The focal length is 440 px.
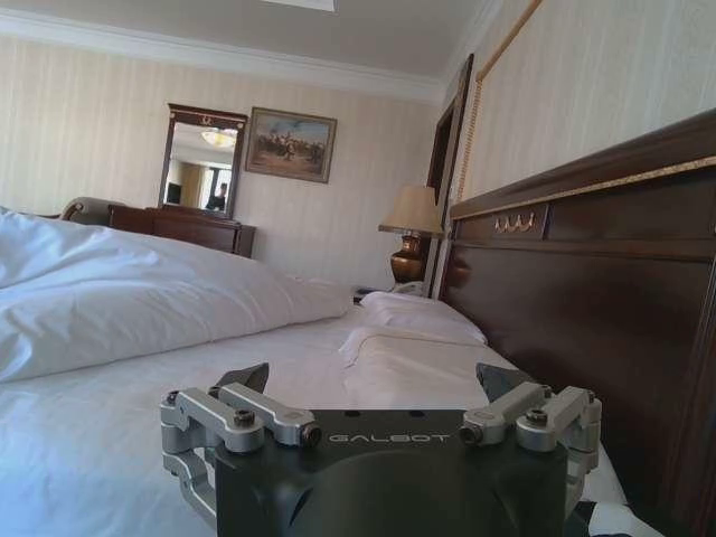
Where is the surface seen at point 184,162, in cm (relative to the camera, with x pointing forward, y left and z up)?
(408.4, 157.0, 101.6)

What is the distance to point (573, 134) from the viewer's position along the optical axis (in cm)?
121.4

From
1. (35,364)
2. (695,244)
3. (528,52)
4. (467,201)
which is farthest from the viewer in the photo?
(467,201)

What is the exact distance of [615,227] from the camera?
2.870 ft

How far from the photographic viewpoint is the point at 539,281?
3.907ft

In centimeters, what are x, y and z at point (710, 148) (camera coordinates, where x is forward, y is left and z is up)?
(62.5, -51.8, 17.8)

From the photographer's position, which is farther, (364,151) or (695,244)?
(364,151)

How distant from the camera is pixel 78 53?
406.2cm

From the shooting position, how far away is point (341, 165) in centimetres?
410.3

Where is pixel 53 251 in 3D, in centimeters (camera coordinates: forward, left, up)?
(96.0, 66.0, 4.4)

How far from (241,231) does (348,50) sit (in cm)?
178.5

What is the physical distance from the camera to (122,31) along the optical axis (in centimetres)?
400.2

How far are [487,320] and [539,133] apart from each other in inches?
26.37

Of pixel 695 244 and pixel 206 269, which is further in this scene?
pixel 206 269

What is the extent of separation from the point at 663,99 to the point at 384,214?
3299mm

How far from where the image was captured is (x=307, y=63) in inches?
158.93

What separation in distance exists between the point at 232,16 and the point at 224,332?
10.332ft

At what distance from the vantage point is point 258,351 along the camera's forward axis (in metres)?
1.194

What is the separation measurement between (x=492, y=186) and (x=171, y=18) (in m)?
3.214

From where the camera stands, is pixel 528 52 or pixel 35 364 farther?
pixel 528 52

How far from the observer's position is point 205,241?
12.154 feet

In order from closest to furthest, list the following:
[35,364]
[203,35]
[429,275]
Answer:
1. [35,364]
2. [429,275]
3. [203,35]

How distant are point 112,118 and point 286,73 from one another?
1.703 metres
